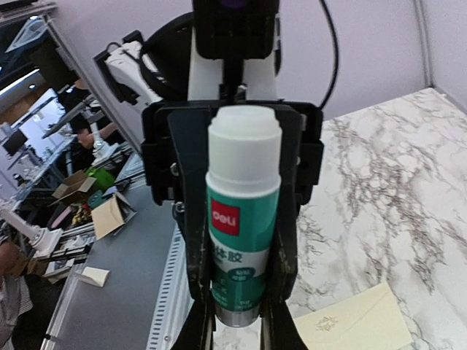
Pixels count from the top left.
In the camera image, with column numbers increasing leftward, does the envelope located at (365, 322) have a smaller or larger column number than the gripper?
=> smaller
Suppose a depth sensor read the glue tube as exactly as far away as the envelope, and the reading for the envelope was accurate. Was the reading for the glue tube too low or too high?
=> too high
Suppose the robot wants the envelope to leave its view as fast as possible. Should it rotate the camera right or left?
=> left
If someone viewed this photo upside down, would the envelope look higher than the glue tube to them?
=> yes
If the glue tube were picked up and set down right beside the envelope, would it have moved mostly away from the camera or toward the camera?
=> away from the camera
